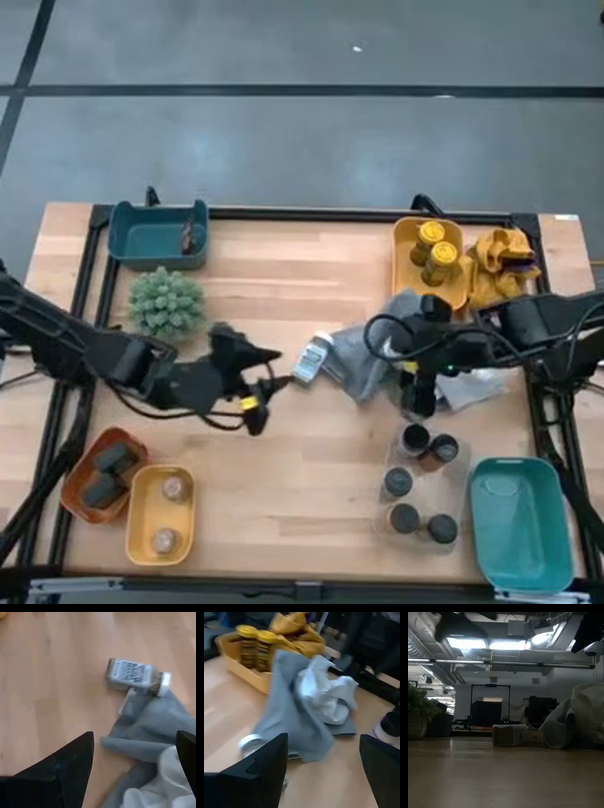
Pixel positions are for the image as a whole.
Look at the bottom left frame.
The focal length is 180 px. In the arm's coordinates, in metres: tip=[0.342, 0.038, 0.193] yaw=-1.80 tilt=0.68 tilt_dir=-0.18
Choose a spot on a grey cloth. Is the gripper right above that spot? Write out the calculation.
Grey cloth: pixel (165, 719)
Going straight down, the gripper lands at: (128, 756)
Error right in the image ≈ 0.052 m
Error up in the image ≈ 0.049 m
Image right, in the arm's axes = (cos(yaw), sin(yaw)) = (cos(-1.80), sin(-1.80)) = (-0.227, -0.974)
Image up, in the arm's axes = (-sin(yaw), cos(yaw)) = (0.974, -0.227)
Move = error right × image right + error up × image up = 0.052 × (-0.227, -0.974) + 0.049 × (0.974, -0.227) = (0.036, -0.062) m
New position = tip + move = (0.342, 0.038) + (0.036, -0.062) = (0.378, -0.024) m
Length of the move = √(0.036² + (-0.062)²) = 0.072 m
Lined up (within 0.02 m)? 0.072 ≥ 0.02, so no
